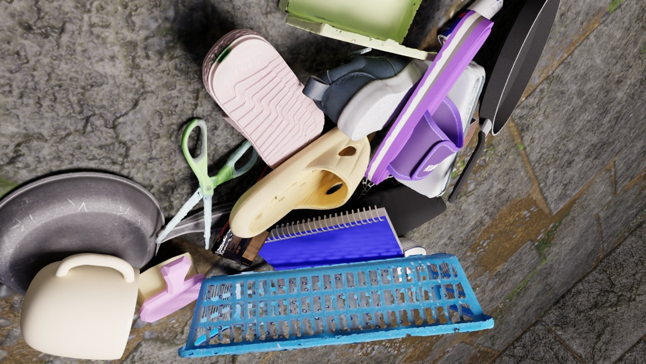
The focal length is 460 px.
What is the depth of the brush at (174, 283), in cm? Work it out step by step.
Edges: (139, 309), (204, 276)
True size across the line of sight ≈ 8.8 cm
Size in pixels = √((204 − 139)² + (309 − 276)²) = 73 px
Depth = focal length × true size / size in pixels = 460 × 8.8 / 73 = 55.5 cm
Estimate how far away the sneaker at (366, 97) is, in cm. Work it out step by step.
Edges: (307, 79), (420, 78)
True size across the line of sight ≈ 13.9 cm
Size in pixels = √((420 − 307)² + (79 − 78)²) = 113 px
Depth = focal length × true size / size in pixels = 460 × 13.9 / 113 = 56.6 cm
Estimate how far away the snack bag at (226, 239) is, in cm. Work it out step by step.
Edges: (268, 166), (217, 255)
True size across the line of sight ≈ 13.9 cm
Size in pixels = √((268 − 217)² + (255 − 166)²) = 103 px
Depth = focal length × true size / size in pixels = 460 × 13.9 / 103 = 62.1 cm
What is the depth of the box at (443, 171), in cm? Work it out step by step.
Edges: (484, 70), (414, 190)
True size across the line of sight ≈ 20.4 cm
Size in pixels = √((484 − 414)² + (190 − 70)²) = 139 px
Depth = focal length × true size / size in pixels = 460 × 20.4 / 139 = 67.5 cm
